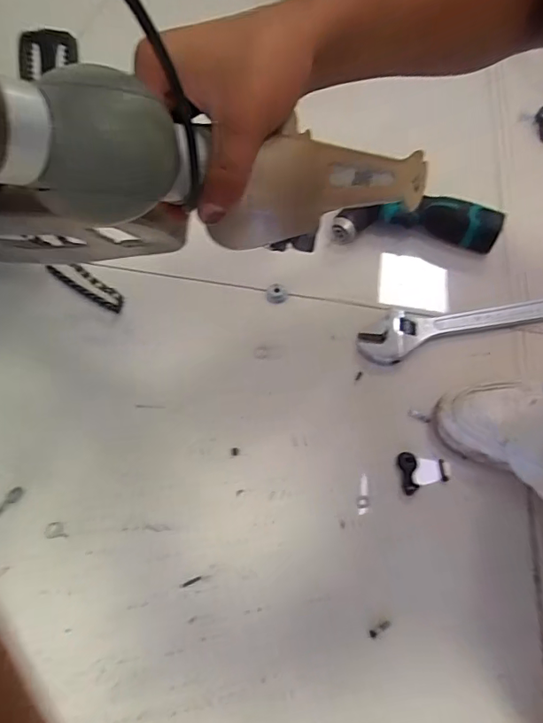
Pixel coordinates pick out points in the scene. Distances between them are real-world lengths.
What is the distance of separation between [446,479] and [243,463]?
215 mm

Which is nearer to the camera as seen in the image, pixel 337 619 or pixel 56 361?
pixel 337 619

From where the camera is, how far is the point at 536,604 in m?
0.48

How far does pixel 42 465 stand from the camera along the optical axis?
0.55 metres

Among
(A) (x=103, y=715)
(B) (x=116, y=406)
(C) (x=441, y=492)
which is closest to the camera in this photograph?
(A) (x=103, y=715)

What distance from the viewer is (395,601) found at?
487mm

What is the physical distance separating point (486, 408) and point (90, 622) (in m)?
0.44

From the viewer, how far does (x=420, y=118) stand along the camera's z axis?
0.82 m

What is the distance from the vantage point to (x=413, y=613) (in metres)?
0.48

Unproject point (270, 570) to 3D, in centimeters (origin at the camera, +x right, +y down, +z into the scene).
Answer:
(-0.1, 20.1, 50.1)

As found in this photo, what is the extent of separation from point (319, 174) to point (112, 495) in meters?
0.40

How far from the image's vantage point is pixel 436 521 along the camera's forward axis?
0.52m

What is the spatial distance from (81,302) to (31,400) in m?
0.14

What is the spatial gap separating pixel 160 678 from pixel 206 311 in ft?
1.29

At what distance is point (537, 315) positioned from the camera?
2.132 ft

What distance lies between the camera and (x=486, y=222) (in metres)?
0.68

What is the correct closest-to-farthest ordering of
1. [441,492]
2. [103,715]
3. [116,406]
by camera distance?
[103,715] < [441,492] < [116,406]

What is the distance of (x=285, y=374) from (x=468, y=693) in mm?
347

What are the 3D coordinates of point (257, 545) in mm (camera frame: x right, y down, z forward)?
(-14, 181, 512)

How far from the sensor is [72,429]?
1.883 ft

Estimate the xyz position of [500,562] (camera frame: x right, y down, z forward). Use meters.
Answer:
(0.220, 0.192, 0.502)

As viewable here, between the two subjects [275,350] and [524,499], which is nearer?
[524,499]

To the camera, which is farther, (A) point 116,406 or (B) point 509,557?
(A) point 116,406
